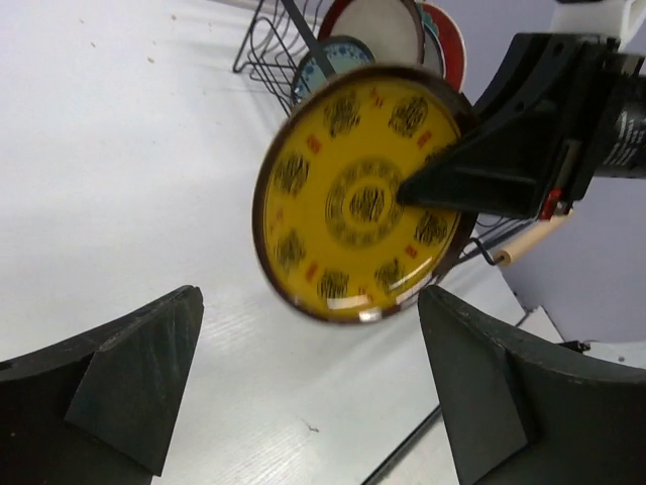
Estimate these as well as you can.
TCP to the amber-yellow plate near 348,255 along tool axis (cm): 7
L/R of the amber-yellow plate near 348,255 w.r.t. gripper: right
